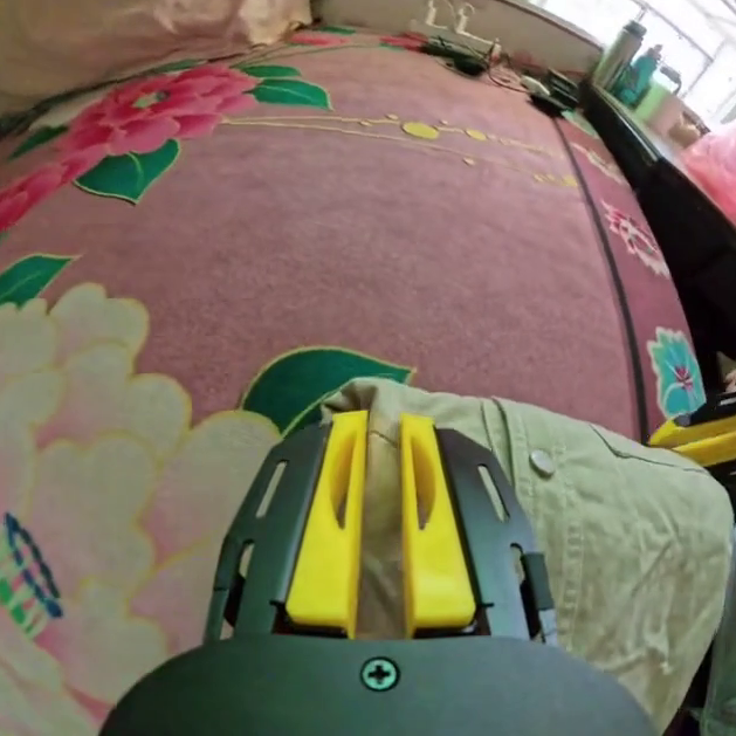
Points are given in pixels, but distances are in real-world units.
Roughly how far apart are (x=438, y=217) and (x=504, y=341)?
160mm

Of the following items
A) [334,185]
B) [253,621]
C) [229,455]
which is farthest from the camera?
[334,185]

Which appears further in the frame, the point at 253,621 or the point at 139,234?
the point at 139,234

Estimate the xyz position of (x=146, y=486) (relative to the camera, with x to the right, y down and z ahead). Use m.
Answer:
(-0.162, 0.079, 0.199)

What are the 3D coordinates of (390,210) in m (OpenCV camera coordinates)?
(0.022, -0.170, 0.338)

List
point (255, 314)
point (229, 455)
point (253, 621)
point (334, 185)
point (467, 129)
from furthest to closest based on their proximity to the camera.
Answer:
point (467, 129) > point (334, 185) > point (255, 314) > point (229, 455) > point (253, 621)

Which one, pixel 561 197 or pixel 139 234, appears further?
pixel 561 197

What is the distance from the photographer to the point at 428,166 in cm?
38.9

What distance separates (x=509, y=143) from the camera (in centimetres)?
46.8

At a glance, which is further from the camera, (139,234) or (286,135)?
(286,135)

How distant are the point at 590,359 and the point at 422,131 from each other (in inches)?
15.79

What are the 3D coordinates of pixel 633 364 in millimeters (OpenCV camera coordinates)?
(298, -15, 302)

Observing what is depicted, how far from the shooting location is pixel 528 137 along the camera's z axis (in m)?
0.501

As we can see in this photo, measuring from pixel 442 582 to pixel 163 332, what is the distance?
279mm

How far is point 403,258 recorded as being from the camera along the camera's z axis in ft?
1.014

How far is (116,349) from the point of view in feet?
0.786

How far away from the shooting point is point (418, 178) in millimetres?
372

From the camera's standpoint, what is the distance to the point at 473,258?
1.057 feet

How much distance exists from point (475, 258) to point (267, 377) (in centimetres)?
23.4

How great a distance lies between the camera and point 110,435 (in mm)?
210

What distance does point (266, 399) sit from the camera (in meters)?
0.235

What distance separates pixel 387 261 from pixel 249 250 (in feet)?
0.424

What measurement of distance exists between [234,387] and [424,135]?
44.7 cm
